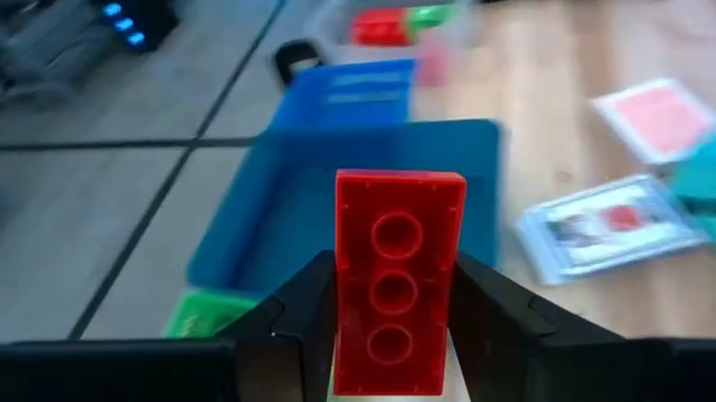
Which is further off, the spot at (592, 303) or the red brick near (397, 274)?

the spot at (592, 303)

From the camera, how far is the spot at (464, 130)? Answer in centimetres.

32.7 centimetres

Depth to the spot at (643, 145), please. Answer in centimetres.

30.9 centimetres

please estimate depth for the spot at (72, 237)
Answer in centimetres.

195.9 centimetres

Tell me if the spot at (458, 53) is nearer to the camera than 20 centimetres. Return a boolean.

false

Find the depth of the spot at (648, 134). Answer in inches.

12.3 inches

